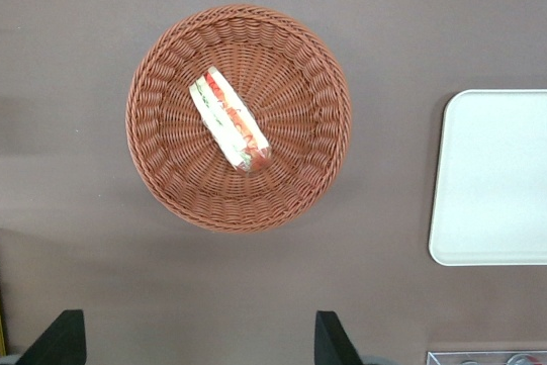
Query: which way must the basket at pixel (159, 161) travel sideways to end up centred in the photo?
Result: right
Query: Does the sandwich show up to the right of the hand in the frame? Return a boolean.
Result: true
